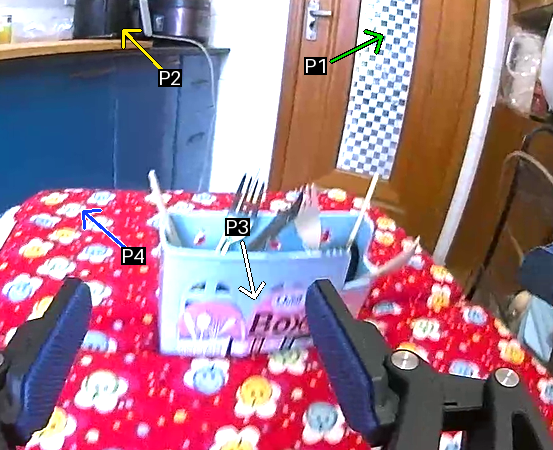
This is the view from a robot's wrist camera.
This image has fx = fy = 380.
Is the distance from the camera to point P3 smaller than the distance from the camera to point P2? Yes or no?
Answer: yes
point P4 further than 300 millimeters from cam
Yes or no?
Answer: yes
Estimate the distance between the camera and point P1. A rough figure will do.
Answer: 1404 millimeters
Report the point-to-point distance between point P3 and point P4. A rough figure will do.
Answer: 323 millimeters
